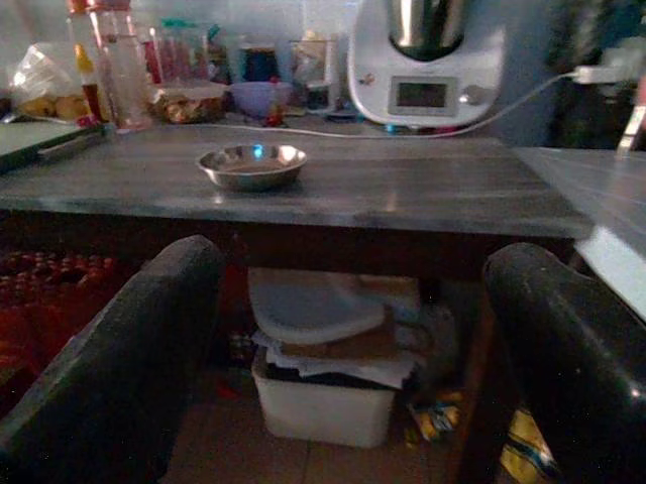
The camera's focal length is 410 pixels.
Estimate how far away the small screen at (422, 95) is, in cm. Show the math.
Actual size ≈ 8.4 cm
Edges: (398, 94), (445, 96)
Size in the image = √((445 - 398)² + (96 - 94)²) = 47 px
Distance = focal length × actual size / size in the image = 410 × 8.4 / 47 = 73.3 cm
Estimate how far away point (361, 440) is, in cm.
89.8
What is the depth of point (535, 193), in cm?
45.9
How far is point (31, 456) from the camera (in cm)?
4.9
